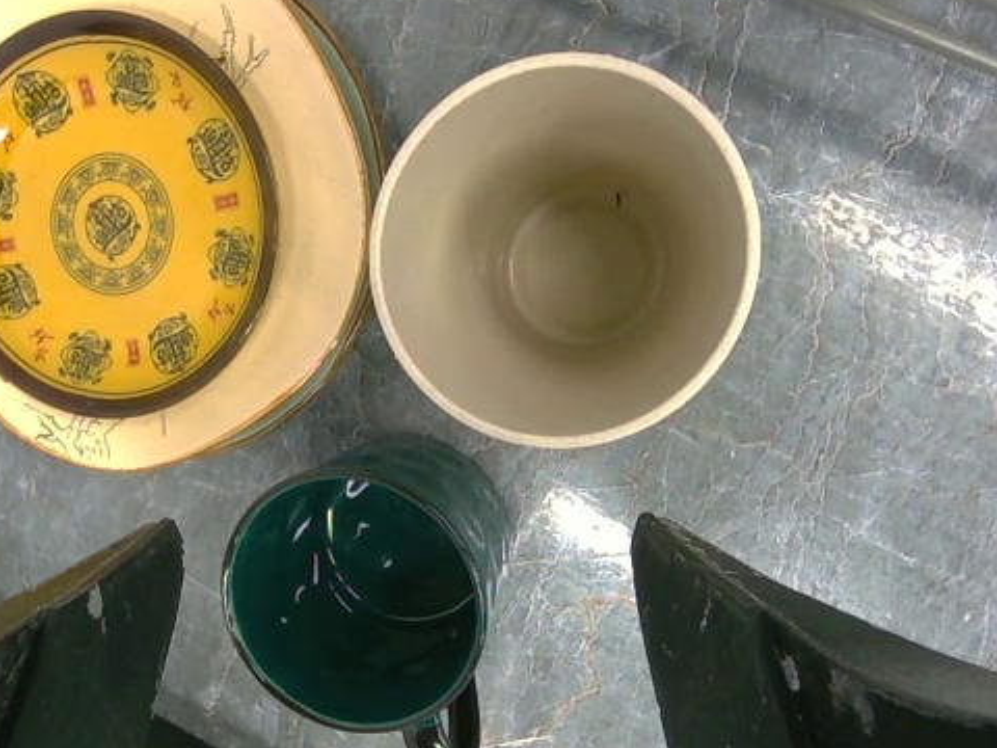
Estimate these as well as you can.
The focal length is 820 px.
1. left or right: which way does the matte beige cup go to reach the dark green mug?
left
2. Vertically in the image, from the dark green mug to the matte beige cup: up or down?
up
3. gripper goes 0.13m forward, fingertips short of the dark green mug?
no
